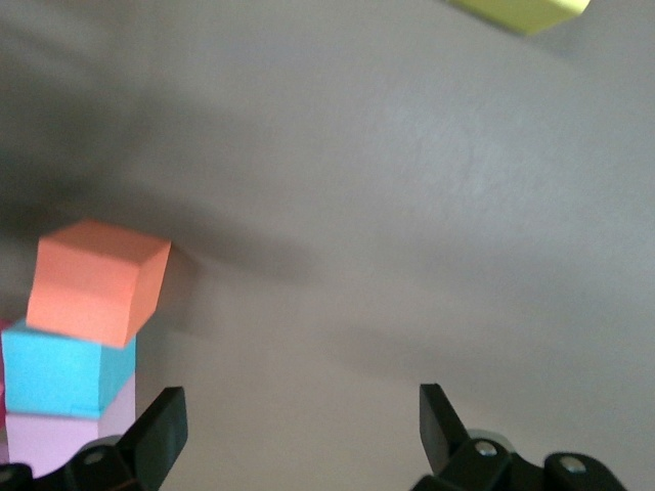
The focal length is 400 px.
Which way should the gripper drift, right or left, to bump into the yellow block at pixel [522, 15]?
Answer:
right
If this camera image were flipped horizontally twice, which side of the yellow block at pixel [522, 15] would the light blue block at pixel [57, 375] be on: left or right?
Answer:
left
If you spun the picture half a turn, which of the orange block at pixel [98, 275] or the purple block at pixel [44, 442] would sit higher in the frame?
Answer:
the purple block
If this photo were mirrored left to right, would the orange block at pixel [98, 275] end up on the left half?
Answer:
no
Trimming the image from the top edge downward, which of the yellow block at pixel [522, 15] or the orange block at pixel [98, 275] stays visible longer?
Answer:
the orange block
